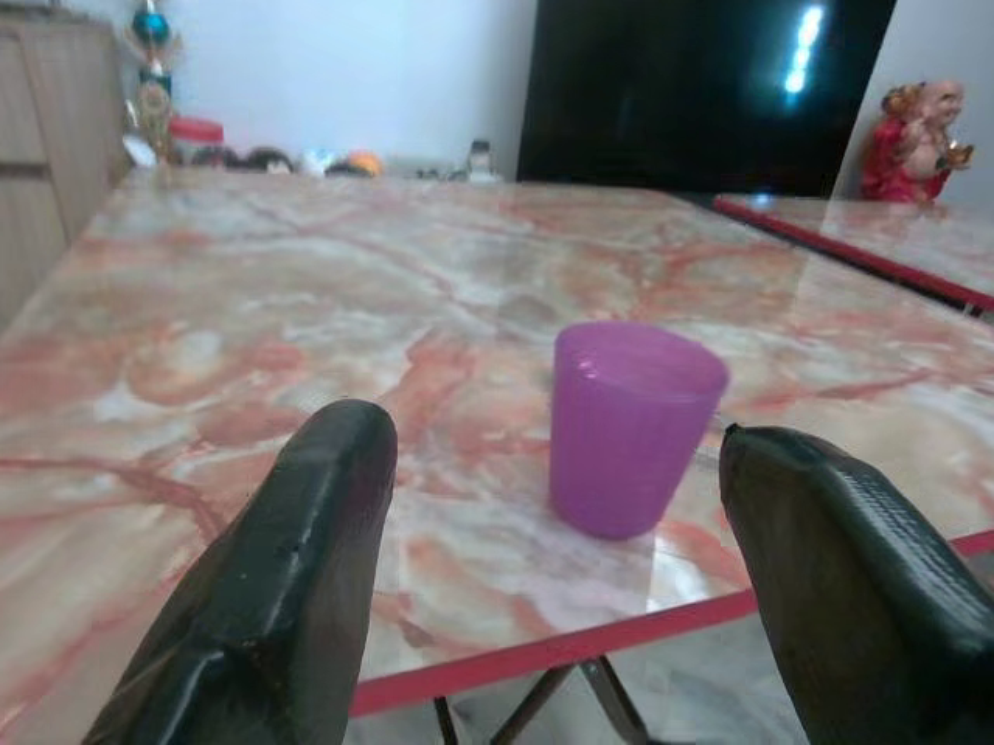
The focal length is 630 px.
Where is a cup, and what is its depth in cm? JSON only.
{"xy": [637, 388], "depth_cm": 23.9}
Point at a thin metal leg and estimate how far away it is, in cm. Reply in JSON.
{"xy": [550, 682], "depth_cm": 69.4}
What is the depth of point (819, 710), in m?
0.073
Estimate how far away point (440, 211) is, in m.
0.830
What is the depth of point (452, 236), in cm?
72.7
